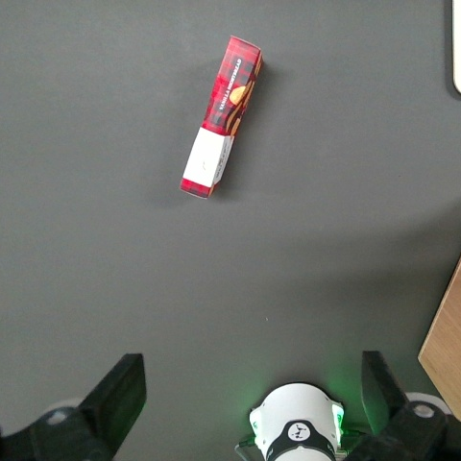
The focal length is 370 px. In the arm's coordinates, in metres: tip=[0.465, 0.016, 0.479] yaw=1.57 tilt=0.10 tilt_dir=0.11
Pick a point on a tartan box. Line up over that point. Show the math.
Tartan box: pixel (233, 84)
Going straight down, the gripper lands at: (265, 193)
Offset right in the picture ≈ -0.036 m
Offset up in the picture ≈ 0.158 m
Picture right, in the arm's axes = (cos(yaw), sin(yaw)) = (cos(1.57), sin(1.57)) = (0.001, 1.000)
Picture up, in the arm's axes = (-sin(yaw), cos(yaw)) = (-1.000, 0.001)
Move = offset right × picture right + offset up × picture up = -0.036 × (0.001, 1.000) + 0.158 × (-1.000, 0.001) = (-0.158, -0.036) m
Target = tip + move = (0.465, 0.016) + (-0.158, -0.036) = (0.307, -0.020) m
Distance to move = √((-0.158)² + (-0.036)²) = 0.162 m
Lined up before the move (within 0.02 m)? 0.162 ≥ 0.02, so no
